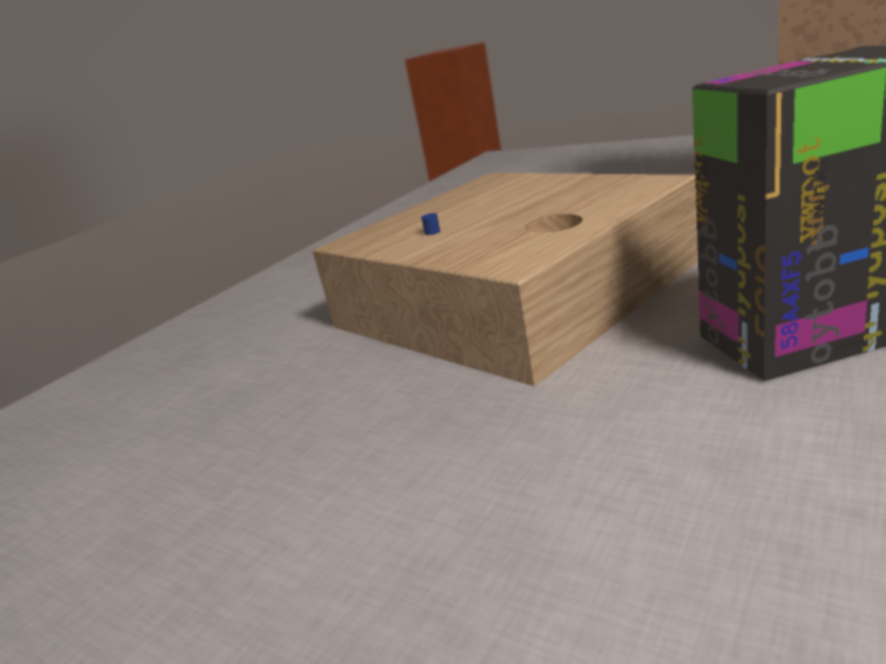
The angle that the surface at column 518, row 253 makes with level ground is 0°.
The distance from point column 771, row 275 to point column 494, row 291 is 7.1 cm.
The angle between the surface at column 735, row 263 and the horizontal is 90°.
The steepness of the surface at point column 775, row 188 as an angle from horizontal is 90°.
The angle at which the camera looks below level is 25°.
